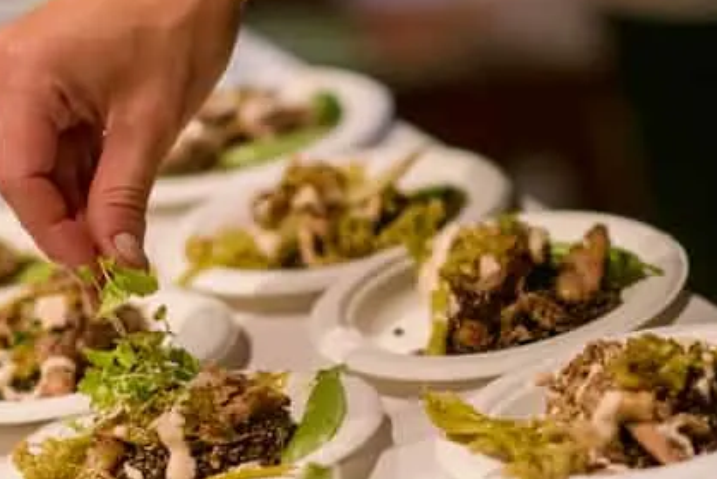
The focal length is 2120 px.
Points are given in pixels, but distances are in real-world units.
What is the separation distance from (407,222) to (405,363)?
388 millimetres

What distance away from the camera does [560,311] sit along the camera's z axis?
7.85ft

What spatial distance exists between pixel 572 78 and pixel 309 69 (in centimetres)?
279

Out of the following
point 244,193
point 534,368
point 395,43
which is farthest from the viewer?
point 395,43

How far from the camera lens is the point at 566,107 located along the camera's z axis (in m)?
6.17

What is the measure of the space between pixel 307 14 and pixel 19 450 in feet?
14.7

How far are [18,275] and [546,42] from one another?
12.2 ft

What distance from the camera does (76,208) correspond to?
2.50m

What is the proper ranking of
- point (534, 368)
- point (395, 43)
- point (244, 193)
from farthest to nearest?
point (395, 43) → point (244, 193) → point (534, 368)

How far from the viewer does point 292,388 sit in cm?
233

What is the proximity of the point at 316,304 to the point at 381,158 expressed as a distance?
43cm

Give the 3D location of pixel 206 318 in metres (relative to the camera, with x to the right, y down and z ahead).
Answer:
(-0.19, 0.10, 2.59)

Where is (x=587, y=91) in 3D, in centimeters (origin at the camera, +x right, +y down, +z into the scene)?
(66, -42, 616)

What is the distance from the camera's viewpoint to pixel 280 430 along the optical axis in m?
2.25

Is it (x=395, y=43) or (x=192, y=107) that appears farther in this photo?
(x=395, y=43)

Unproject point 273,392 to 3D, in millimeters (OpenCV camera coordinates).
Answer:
(-91, 163, 2267)

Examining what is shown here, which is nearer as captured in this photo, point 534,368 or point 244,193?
point 534,368

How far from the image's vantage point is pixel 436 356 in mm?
2387

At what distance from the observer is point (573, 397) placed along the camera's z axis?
7.04 ft

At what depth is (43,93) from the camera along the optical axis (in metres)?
2.44

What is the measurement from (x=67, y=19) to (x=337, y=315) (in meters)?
0.47

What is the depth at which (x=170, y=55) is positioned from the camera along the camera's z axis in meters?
2.44
